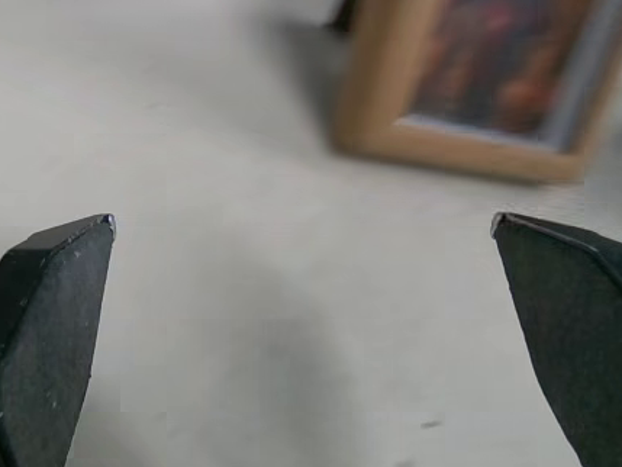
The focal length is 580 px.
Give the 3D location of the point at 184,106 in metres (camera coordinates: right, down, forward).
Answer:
(-0.042, -0.043, 0.187)

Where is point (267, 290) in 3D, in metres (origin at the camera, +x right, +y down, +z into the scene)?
(-0.012, 0.015, 0.150)

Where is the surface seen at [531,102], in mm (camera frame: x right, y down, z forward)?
(84, -51, 225)

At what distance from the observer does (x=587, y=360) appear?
0.269 ft

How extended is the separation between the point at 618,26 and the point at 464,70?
0.212 ft

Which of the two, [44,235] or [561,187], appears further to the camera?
[561,187]

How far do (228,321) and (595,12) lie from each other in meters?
0.182

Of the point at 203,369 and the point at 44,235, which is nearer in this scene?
the point at 44,235

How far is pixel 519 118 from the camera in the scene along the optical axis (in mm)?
226

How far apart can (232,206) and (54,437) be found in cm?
10.0

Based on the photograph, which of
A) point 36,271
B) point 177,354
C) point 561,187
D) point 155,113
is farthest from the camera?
point 561,187

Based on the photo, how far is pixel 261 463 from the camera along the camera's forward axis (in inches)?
4.79

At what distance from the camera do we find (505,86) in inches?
8.60

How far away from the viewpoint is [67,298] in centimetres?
7.8

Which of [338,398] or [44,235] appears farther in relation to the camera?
[338,398]

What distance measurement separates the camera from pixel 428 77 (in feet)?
0.673

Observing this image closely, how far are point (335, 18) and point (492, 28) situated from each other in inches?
3.26

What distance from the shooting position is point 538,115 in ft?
0.748

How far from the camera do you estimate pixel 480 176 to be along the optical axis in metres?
0.235

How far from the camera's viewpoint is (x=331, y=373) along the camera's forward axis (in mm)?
142

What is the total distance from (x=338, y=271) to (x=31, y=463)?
0.108 meters

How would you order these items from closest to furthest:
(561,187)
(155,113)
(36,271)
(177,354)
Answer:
(36,271) < (177,354) < (155,113) < (561,187)

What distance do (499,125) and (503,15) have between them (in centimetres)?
4.1
